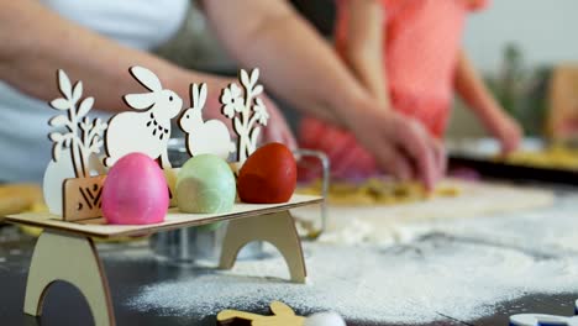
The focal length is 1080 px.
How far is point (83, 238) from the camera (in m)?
0.816
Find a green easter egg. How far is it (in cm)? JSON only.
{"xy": [205, 185], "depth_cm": 86.3}
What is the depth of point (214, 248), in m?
1.082
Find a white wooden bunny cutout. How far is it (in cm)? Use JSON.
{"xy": [145, 121], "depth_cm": 87.8}
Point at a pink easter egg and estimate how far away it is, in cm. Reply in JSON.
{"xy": [135, 192], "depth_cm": 81.8}
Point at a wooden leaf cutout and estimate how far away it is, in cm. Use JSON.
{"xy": [71, 145], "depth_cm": 84.1}
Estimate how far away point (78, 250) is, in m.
0.821
